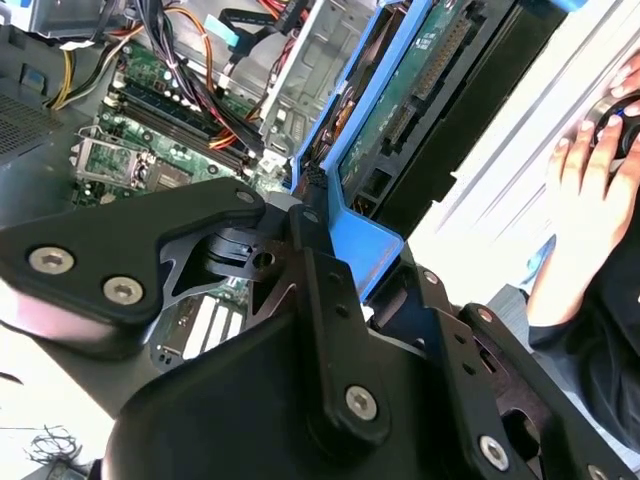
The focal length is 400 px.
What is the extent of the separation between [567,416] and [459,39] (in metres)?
0.10

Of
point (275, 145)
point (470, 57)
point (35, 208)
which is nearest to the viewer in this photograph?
point (470, 57)

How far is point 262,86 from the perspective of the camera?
410mm

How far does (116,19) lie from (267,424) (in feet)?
1.28

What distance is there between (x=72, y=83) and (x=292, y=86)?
22.1 cm

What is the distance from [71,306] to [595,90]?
518 mm

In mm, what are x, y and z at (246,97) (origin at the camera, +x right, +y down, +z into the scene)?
(-74, -146, 410)

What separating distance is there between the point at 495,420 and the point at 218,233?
0.242ft

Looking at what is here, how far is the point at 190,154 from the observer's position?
0.43 m

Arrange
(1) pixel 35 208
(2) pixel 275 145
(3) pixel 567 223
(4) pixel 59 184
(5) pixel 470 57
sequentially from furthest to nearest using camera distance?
(3) pixel 567 223, (4) pixel 59 184, (1) pixel 35 208, (2) pixel 275 145, (5) pixel 470 57

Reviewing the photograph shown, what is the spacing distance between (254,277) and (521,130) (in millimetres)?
429

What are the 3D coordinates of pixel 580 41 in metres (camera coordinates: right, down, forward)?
(0.265, -0.199, 0.397)

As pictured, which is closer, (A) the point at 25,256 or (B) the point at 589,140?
(A) the point at 25,256

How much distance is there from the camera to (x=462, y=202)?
480mm

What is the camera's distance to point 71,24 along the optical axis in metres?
0.28

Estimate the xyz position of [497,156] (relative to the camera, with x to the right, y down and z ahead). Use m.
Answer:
(0.205, -0.094, 0.453)

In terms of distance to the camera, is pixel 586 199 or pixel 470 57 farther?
pixel 586 199

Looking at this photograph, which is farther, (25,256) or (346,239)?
(346,239)

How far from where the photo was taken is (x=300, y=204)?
0.403ft

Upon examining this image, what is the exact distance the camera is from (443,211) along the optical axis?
0.49 m

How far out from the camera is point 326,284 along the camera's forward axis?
8.7 cm

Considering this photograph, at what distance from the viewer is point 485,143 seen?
44.6 centimetres

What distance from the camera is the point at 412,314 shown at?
0.11 meters
